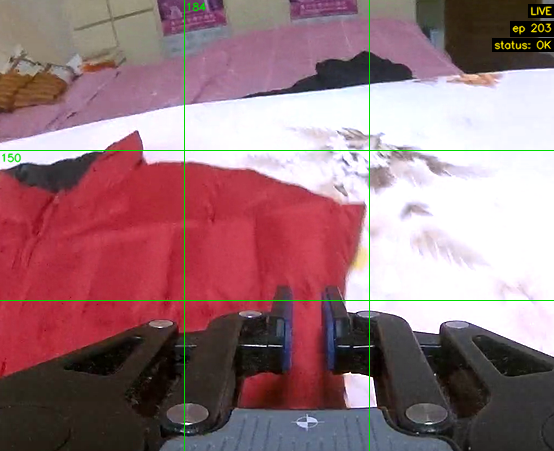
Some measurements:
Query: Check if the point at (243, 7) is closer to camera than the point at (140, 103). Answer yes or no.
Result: no
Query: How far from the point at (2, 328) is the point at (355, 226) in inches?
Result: 10.1 inches
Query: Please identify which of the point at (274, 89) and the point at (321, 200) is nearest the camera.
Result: the point at (321, 200)
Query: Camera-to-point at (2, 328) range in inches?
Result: 9.2 inches
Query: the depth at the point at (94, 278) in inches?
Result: 10.2 inches
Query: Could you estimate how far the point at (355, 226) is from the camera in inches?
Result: 10.0 inches
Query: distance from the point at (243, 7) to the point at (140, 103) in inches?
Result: 42.4 inches
